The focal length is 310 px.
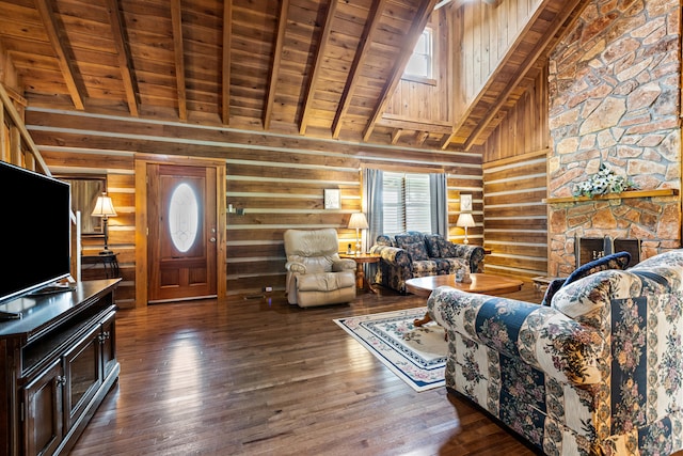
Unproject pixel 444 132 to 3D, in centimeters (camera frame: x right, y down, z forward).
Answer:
(202, -186, 615)

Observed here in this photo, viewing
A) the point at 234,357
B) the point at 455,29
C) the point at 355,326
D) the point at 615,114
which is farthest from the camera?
the point at 455,29

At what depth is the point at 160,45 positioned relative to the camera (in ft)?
12.9

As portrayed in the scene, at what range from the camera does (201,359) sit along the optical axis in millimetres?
2633

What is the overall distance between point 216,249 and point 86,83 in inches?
106

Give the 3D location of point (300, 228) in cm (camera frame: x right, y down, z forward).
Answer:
(-70, 0, 531)

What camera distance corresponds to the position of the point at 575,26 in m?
5.01

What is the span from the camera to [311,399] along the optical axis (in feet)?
6.63

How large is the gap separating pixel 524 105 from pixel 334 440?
659 cm

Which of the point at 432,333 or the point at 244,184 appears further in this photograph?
the point at 244,184

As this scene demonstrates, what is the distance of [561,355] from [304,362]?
1860 mm

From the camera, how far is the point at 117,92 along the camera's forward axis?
4.27 metres

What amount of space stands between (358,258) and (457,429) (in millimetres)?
3285

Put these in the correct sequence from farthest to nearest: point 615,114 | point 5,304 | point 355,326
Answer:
point 615,114
point 355,326
point 5,304

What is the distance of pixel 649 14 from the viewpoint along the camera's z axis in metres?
4.14

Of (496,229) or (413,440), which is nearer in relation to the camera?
(413,440)

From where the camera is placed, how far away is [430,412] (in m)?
1.87

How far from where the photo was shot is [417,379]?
2246 millimetres

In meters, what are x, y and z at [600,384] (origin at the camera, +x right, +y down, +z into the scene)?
(1.04, 0.63, 1.26)

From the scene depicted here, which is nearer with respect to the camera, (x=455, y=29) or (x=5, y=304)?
(x=5, y=304)

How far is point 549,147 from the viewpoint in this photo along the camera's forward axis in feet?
18.1

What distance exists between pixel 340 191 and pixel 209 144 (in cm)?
224

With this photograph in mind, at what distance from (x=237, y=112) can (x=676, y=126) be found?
5911mm
